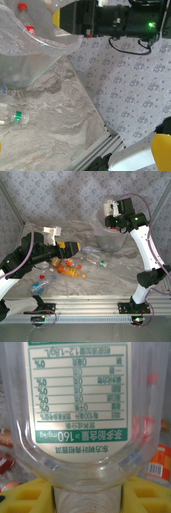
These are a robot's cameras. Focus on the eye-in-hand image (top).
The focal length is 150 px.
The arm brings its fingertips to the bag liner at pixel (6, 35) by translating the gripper 0.170 meters to the left, 0.024 meters up and 0.314 meters forward.
